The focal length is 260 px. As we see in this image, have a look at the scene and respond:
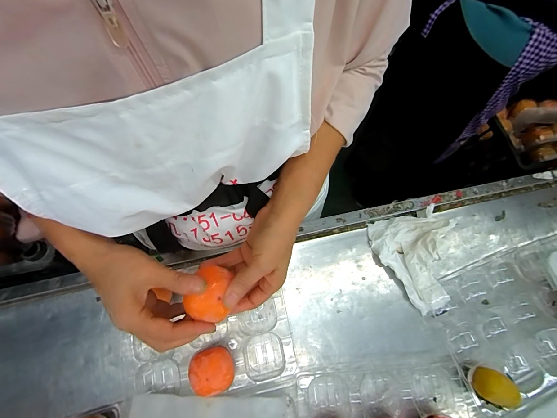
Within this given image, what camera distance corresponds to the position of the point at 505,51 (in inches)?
18.03

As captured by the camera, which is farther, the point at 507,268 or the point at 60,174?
the point at 507,268

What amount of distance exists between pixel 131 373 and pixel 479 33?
0.791m

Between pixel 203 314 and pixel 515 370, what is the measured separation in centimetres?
44.5

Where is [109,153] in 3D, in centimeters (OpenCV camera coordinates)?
(-11.3, -3.7, 17.7)

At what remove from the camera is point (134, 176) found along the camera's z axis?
201mm

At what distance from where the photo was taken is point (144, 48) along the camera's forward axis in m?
0.136

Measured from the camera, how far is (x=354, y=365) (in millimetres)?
373

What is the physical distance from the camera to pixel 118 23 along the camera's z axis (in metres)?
0.123

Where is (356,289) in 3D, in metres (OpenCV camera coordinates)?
(0.121, 0.124, 0.409)

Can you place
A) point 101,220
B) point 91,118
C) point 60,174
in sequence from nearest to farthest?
point 91,118, point 60,174, point 101,220

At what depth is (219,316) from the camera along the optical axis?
0.269 m

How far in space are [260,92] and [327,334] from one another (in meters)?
0.347

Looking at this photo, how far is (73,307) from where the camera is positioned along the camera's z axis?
386 millimetres

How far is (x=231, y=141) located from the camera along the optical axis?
0.608 ft

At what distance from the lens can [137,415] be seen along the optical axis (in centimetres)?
32.3

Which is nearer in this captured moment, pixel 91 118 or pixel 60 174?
pixel 91 118

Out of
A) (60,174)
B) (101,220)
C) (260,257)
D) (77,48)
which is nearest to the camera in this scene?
(77,48)

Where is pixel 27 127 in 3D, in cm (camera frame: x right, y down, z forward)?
(-14.5, -4.7, 15.4)

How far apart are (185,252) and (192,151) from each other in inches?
9.76

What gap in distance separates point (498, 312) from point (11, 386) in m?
0.685

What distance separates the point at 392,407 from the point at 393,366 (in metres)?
0.047

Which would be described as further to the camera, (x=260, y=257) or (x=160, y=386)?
(x=160, y=386)
